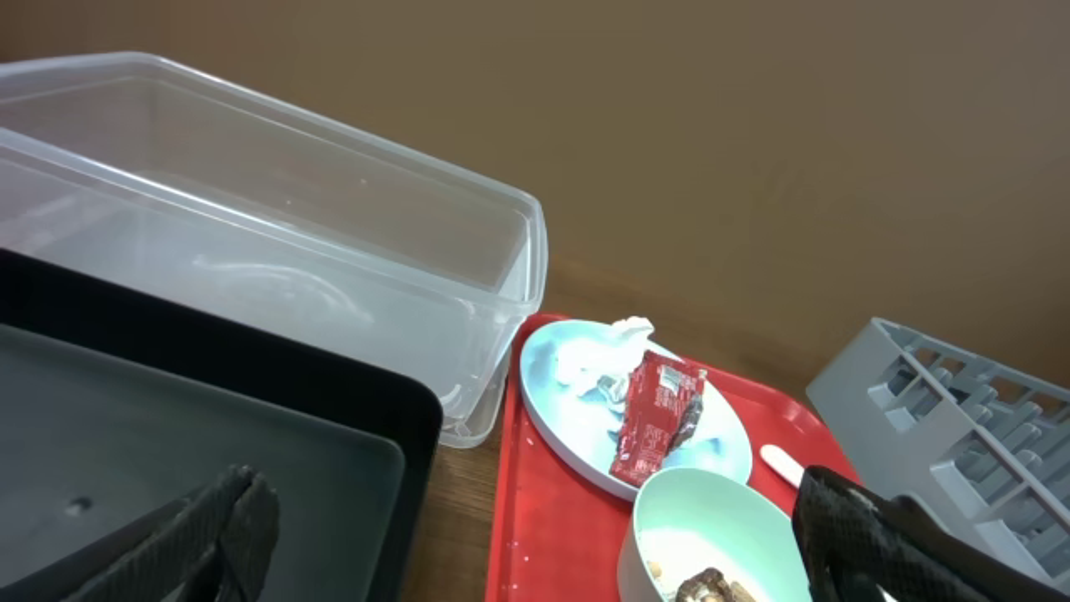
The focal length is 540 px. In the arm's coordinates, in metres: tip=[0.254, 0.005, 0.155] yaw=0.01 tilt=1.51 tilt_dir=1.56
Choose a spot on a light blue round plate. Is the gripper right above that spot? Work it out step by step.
Light blue round plate: at (574, 418)
Going straight down, the gripper lands: below the image
Error right in the image ≈ 0.091 m
Error up in the image ≈ 0.227 m
Image right, in the arm's axes = (cos(yaw), sin(yaw)) = (cos(0.01), sin(0.01)) = (1.000, 0.010)
Image up, in the arm's axes = (-sin(yaw), cos(yaw)) = (-0.010, 1.000)
Move = error right × image right + error up × image up = 0.091 × (1.000, 0.010) + 0.227 × (-0.010, 1.000) = (0.089, 0.228) m
Goal = tip + move = (0.254, 0.005) + (0.089, 0.228) = (0.343, 0.233) m
Distance to move = √(0.089² + 0.228²) = 0.245 m
Lined up (within 0.02 m)? 0.245 ≥ 0.02, so no
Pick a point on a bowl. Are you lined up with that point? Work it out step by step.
Bowl: at (708, 524)
Going straight down, the gripper lands: below the image
Error right in the image ≈ 0.164 m
Error up in the image ≈ 0.145 m
Image right, in the arm's axes = (cos(yaw), sin(yaw)) = (cos(0.01), sin(0.01)) = (1.000, 0.010)
Image up, in the arm's axes = (-sin(yaw), cos(yaw)) = (-0.010, 1.000)
Move = error right × image right + error up × image up = 0.164 × (1.000, 0.010) + 0.145 × (-0.010, 1.000) = (0.163, 0.147) m
Goal = tip + move = (0.254, 0.005) + (0.163, 0.147) = (0.417, 0.152) m
Distance to move = √(0.163² + 0.147²) = 0.219 m
Lined up (within 0.02 m)? 0.219 ≥ 0.02, so no
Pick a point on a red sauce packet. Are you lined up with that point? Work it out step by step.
Red sauce packet: at (666, 383)
Going straight down, the gripper lands: below the image
Error right in the image ≈ 0.150 m
Error up in the image ≈ 0.250 m
Image right, in the arm's axes = (cos(yaw), sin(yaw)) = (cos(0.01), sin(0.01)) = (1.000, 0.010)
Image up, in the arm's axes = (-sin(yaw), cos(yaw)) = (-0.010, 1.000)
Move = error right × image right + error up × image up = 0.150 × (1.000, 0.010) + 0.250 × (-0.010, 1.000) = (0.147, 0.252) m
Goal = tip + move = (0.254, 0.005) + (0.147, 0.252) = (0.401, 0.257) m
Distance to move = √(0.147² + 0.252²) = 0.292 m
Lined up (within 0.02 m)? 0.292 ≥ 0.02, so no
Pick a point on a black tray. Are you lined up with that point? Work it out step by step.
Black tray: at (157, 393)
Going straight down, the gripper lands: below the image
Error right in the image ≈ -0.145 m
Error up in the image ≈ 0.149 m
Image right, in the arm's axes = (cos(yaw), sin(yaw)) = (cos(0.01), sin(0.01)) = (1.000, 0.010)
Image up, in the arm's axes = (-sin(yaw), cos(yaw)) = (-0.010, 1.000)
Move = error right × image right + error up × image up = -0.145 × (1.000, 0.010) + 0.149 × (-0.010, 1.000) = (-0.146, 0.148) m
Goal = tip + move = (0.254, 0.005) + (-0.146, 0.148) = (0.108, 0.153) m
Distance to move = √((-0.146)² + 0.148²) = 0.208 m
Lined up (within 0.02 m)? 0.208 ≥ 0.02, so no
